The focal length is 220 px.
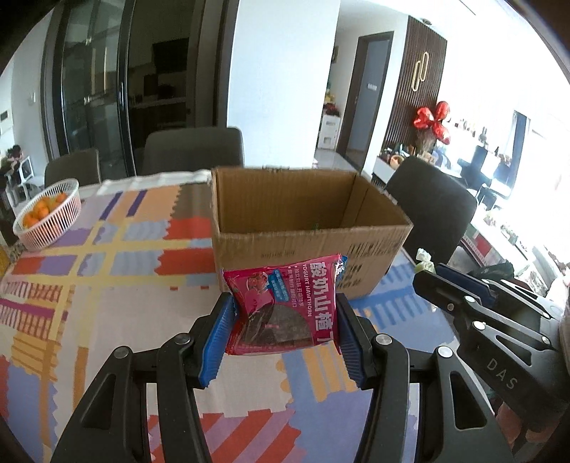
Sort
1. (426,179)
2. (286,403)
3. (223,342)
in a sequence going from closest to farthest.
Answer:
(223,342) → (286,403) → (426,179)

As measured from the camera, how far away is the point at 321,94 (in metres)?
1.16

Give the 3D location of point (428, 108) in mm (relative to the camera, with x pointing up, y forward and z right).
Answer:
(1643, 1857, 1783)

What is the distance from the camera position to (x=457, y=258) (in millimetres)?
1600

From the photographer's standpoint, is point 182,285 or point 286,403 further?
point 182,285

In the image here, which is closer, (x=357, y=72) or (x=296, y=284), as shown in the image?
(x=296, y=284)

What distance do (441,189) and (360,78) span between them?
3.16m

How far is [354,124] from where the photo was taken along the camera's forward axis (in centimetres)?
309.7

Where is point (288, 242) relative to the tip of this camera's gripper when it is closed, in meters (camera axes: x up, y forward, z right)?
(0.035, 0.070, 0.006)

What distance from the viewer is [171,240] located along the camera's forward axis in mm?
384

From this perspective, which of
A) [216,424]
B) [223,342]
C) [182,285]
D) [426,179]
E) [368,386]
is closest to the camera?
[368,386]

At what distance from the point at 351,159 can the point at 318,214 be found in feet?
10.81

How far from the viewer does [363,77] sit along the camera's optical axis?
2.56 meters

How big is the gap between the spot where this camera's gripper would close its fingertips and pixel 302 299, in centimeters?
2.3

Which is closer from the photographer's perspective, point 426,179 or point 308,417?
point 308,417

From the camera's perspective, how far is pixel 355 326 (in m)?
0.09

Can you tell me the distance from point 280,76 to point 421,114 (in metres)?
1.86

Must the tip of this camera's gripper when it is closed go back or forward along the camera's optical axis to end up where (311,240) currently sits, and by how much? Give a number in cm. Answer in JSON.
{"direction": "forward", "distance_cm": 7.6}

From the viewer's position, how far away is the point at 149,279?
1.014ft

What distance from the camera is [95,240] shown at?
349mm

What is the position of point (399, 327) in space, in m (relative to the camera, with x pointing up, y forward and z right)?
(-0.136, 0.296, 0.187)

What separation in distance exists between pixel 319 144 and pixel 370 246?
363.6 cm

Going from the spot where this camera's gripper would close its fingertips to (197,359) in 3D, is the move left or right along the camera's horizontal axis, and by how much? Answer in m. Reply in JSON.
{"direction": "left", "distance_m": 0.031}

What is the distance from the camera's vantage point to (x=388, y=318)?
0.31m

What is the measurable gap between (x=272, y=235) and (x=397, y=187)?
0.77 meters

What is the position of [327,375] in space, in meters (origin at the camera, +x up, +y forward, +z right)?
(-0.169, 0.236, 0.057)

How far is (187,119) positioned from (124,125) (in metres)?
0.49
